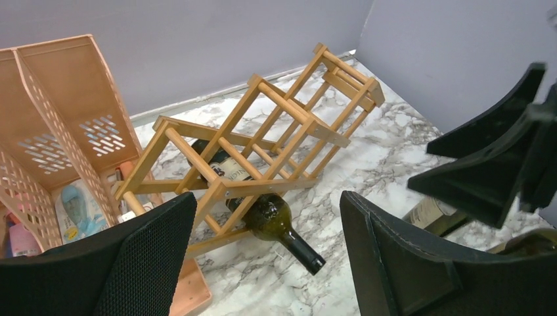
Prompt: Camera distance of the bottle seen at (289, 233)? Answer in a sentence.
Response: The bottle seen at (289, 233) sits about 436 mm away.

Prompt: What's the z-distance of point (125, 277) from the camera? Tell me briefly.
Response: Maybe 81 mm.

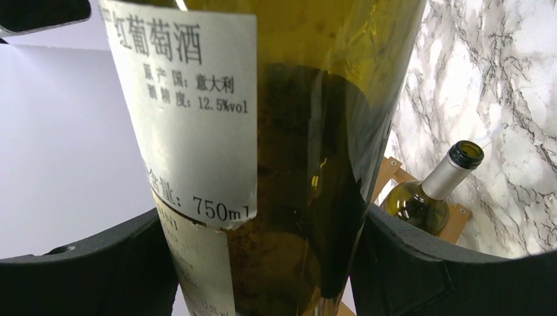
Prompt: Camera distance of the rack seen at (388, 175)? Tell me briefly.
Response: Approximately 393 mm.

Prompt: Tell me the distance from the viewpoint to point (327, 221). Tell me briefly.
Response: Estimated at 74 mm.

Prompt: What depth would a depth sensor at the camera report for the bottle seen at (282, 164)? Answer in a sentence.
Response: The depth is 61 mm.

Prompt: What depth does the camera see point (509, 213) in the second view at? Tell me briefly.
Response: Approximately 311 mm.

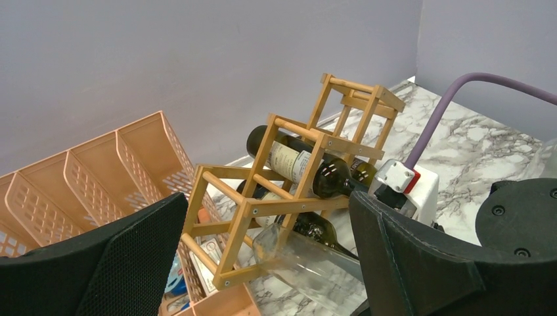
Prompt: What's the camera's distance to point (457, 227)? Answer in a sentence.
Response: I'd say 521 mm.

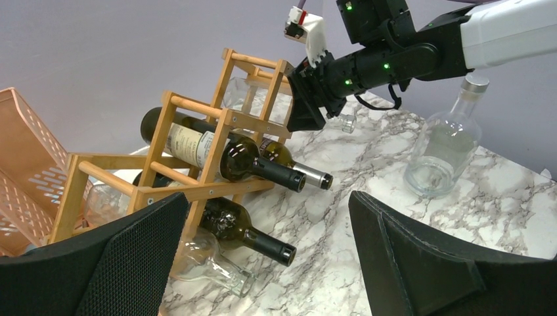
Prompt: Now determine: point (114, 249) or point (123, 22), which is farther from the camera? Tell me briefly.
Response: Looks like point (123, 22).

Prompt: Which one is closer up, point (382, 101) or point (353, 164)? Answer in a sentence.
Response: Point (353, 164) is closest.

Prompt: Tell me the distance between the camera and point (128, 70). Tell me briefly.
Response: Somewhere near 583 mm.

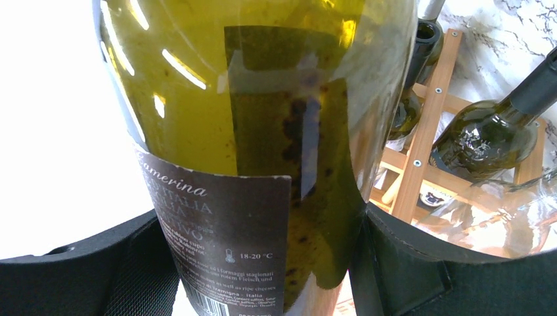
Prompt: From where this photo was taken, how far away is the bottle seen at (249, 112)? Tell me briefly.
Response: Estimated at 50 mm.

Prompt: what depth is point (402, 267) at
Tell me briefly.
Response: Roughly 75 mm from the viewpoint.

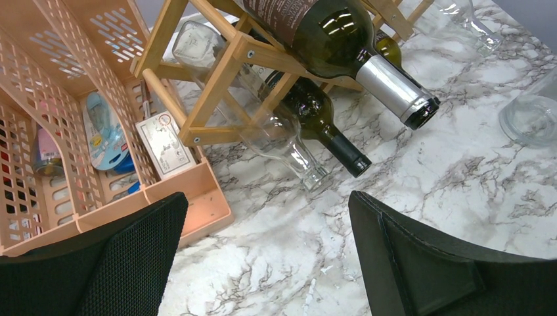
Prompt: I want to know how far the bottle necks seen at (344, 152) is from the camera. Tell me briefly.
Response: 367 mm or so.

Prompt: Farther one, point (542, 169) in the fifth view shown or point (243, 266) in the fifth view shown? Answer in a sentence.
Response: The more distant is point (542, 169) in the fifth view shown.

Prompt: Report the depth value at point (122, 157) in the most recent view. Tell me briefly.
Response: Approximately 412 mm.

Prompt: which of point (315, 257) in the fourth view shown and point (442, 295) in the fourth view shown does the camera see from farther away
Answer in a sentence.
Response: Point (315, 257) in the fourth view shown sits farther back.

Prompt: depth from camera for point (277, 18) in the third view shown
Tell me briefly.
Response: Roughly 634 mm.

